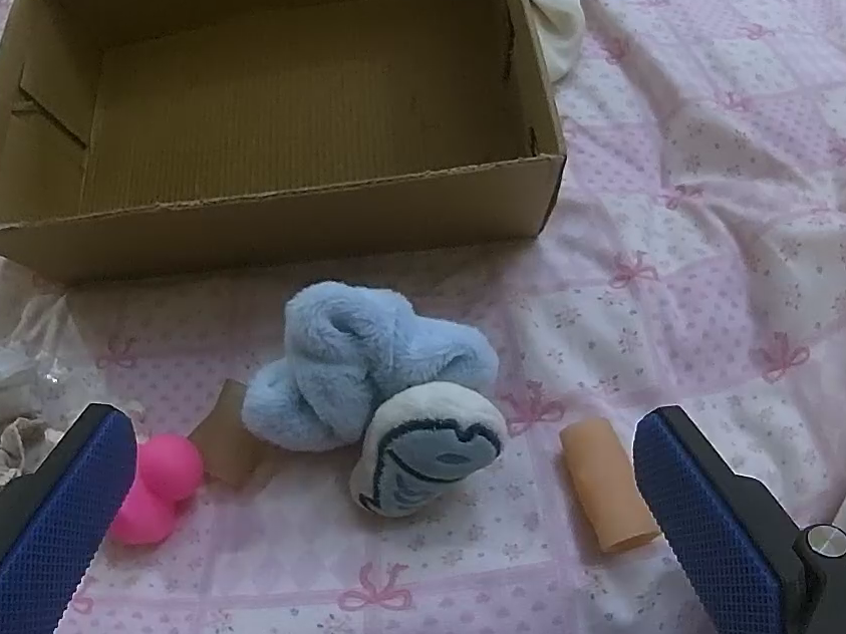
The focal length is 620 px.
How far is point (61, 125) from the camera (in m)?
0.34
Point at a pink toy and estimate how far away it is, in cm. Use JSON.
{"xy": [169, 460], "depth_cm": 22.2}
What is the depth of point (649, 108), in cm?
36.3
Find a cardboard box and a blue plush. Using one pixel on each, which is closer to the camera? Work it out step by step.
Cardboard box: at (302, 70), depth ~ 36.9 cm
Blue plush: at (357, 347), depth ~ 20.0 cm
Depths: 20.0 < 36.9
Closer to the camera: blue plush
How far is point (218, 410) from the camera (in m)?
0.26
